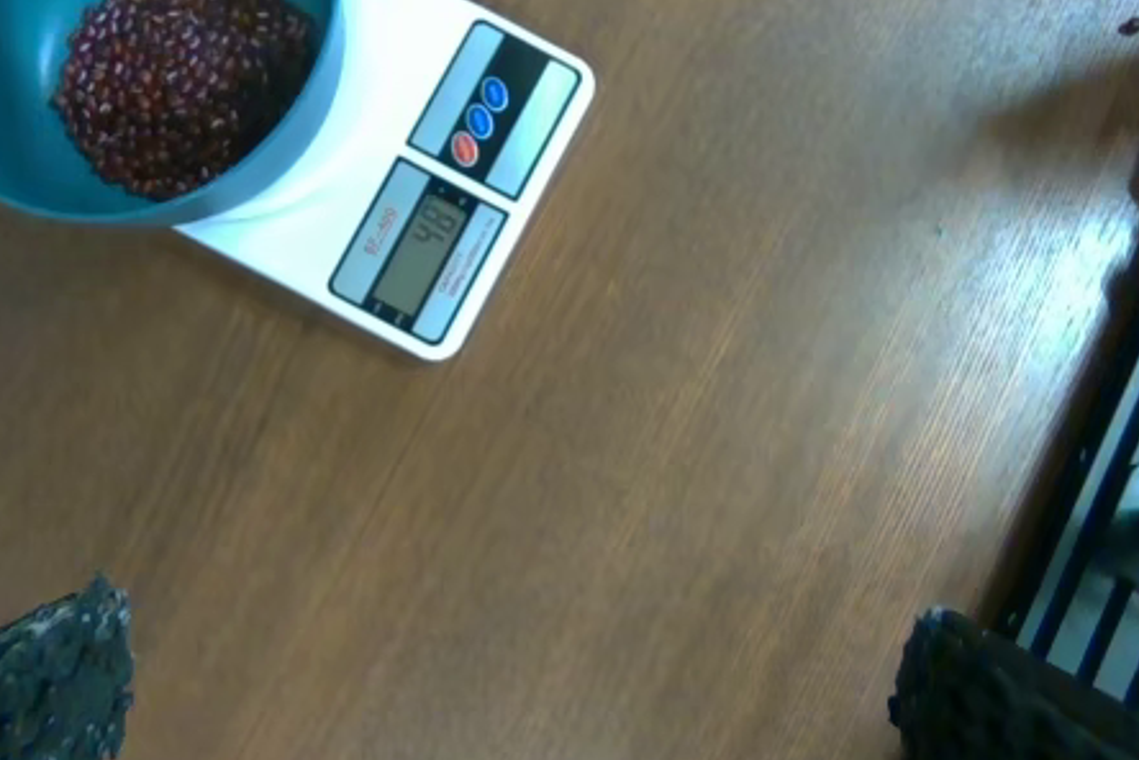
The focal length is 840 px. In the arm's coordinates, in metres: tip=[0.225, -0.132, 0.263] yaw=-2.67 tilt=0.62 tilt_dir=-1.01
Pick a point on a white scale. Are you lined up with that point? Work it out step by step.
White scale: at (386, 224)
Going straight down, the gripper lands at: (568, 529)
Error right in the picture ~ -0.079 m
Error up in the picture ~ 0.132 m
Picture right, in the arm's axes = (cos(yaw), sin(yaw)) = (cos(-2.67), sin(-2.67)) = (-0.891, -0.454)
Picture up, in the arm's axes = (-sin(yaw), cos(yaw)) = (0.454, -0.891)
Move = error right * picture right + error up * picture up = -0.079 * (-0.891, -0.454) + 0.132 * (0.454, -0.891) = (0.130, -0.082) m
New position = tip + move = (0.225, -0.132) + (0.130, -0.082) = (0.355, -0.214) m
Length of the move = sqrt(0.130**2 + (-0.082)**2) = 0.154 m
Lined up (within 0.02 m)? 0.154 >= 0.02, so no
